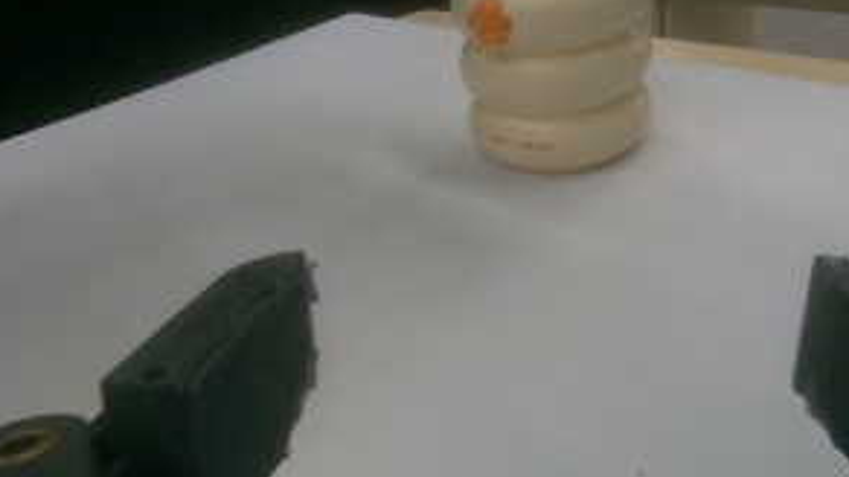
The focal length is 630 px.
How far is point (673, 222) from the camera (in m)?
0.290
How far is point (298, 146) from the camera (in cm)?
41.5
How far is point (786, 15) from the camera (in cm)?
161.2
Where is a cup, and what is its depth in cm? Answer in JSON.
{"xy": [550, 56], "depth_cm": 30.3}
